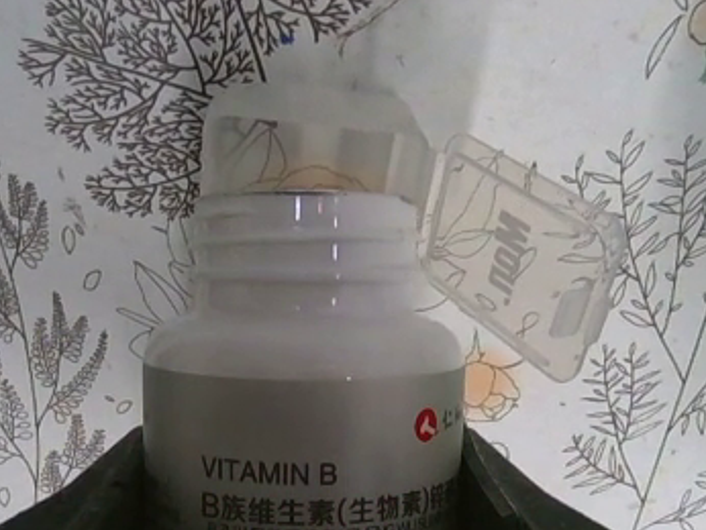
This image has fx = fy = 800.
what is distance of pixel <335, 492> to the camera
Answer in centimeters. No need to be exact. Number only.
10
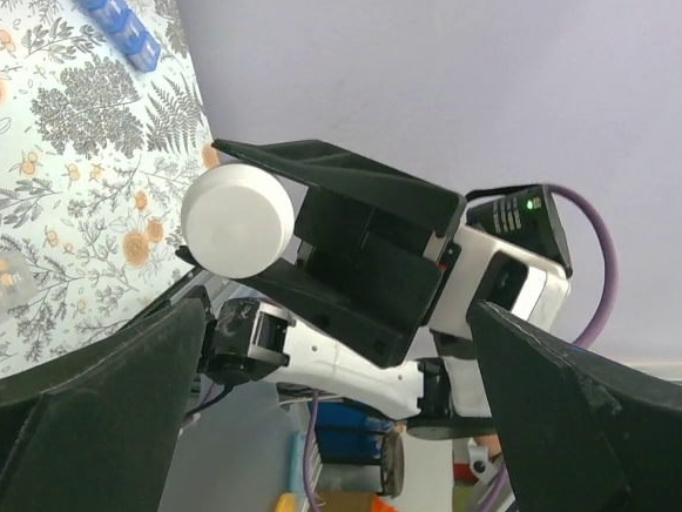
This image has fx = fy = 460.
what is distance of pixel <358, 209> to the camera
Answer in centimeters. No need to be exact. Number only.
26
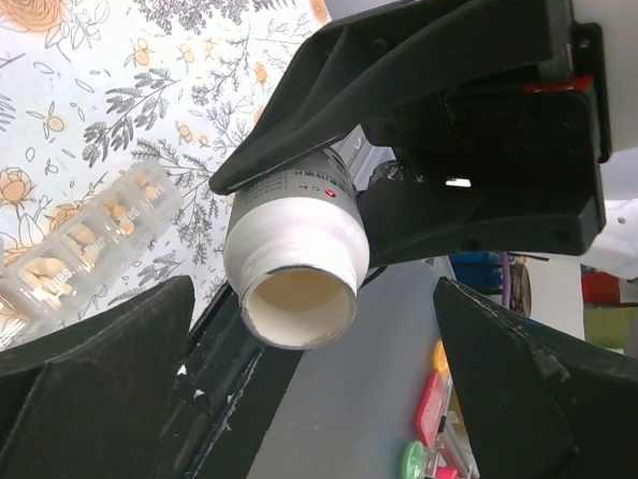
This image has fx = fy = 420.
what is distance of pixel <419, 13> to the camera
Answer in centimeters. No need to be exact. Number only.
14
